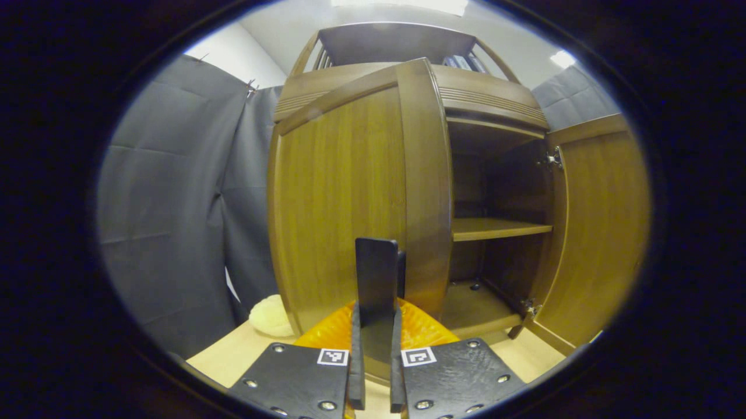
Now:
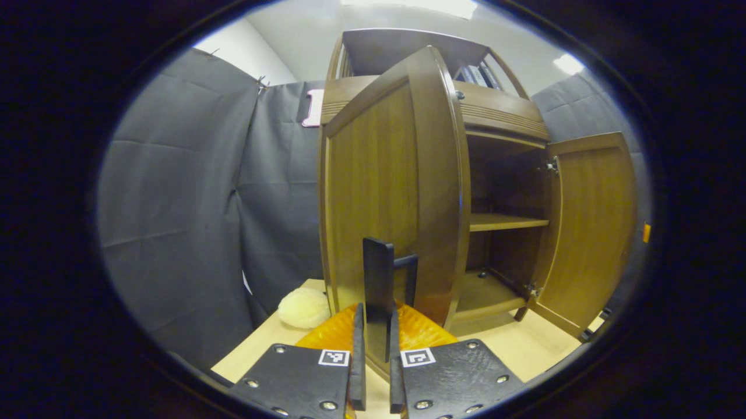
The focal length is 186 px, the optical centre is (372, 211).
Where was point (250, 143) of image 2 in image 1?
[235, 147]
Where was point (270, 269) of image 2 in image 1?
[254, 274]
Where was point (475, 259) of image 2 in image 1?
[466, 269]
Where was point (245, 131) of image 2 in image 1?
[231, 135]
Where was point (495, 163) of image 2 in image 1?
[490, 161]
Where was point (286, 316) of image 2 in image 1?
[257, 323]
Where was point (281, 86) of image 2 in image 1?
[269, 89]
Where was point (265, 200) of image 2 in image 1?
[248, 204]
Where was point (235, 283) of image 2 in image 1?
[218, 286]
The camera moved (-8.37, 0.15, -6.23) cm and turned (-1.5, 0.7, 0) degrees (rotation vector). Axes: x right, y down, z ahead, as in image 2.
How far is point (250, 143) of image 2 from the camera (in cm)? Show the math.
Match in image 1: (235, 147)
Lens distortion: too large to triangulate
Depth by eye ≈ 82.3 cm
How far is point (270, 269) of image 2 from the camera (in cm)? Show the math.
Match in image 1: (254, 274)
Lens distortion: too large to triangulate
Depth by eye ≈ 84.3 cm
